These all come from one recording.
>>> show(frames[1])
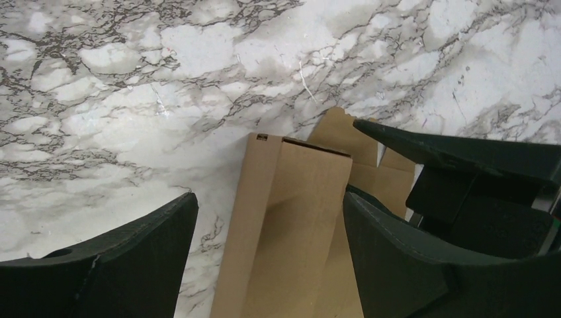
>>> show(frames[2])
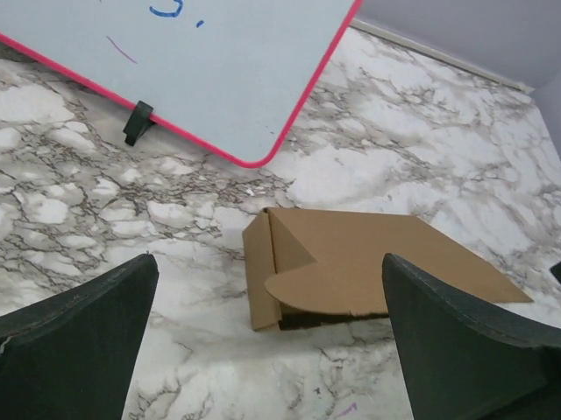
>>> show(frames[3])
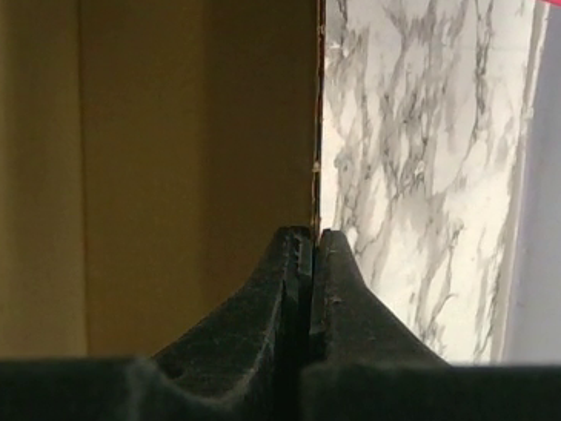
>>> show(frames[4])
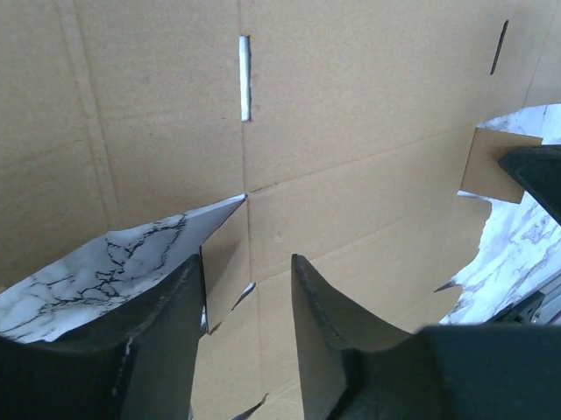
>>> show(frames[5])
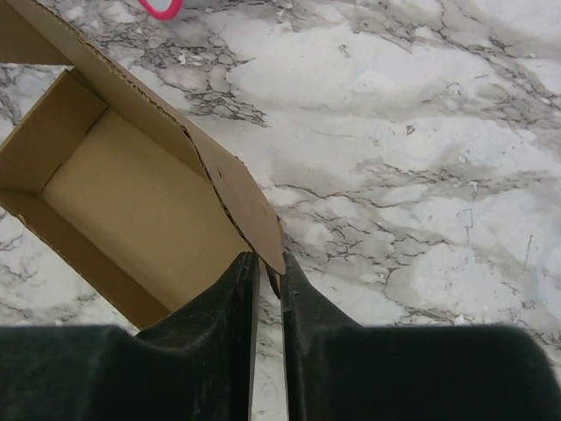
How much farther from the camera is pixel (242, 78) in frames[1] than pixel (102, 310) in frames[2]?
14 cm.
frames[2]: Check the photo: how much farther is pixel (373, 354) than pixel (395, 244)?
6 cm.
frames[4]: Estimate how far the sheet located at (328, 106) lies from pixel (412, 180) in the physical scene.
9 cm.
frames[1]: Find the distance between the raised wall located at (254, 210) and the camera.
19 cm.
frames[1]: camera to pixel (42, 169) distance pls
21 cm.
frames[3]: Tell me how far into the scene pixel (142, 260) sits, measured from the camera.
23 cm.
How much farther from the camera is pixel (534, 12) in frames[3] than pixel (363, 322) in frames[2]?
11 cm.
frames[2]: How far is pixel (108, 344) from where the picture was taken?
11 cm.
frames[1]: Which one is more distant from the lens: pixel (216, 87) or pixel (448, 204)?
Pixel (216, 87).
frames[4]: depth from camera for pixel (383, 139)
20 cm.
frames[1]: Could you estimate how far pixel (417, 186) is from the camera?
24 cm.
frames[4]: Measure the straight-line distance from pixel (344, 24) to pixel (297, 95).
3 cm.
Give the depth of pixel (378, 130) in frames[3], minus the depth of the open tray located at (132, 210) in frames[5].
10 cm.
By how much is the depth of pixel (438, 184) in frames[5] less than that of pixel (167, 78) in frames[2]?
6 cm.
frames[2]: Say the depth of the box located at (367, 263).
27 cm.
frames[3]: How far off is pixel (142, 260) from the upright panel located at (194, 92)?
6 cm.
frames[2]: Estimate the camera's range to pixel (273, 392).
31 cm.
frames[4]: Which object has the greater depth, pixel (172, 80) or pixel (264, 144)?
Pixel (264, 144).
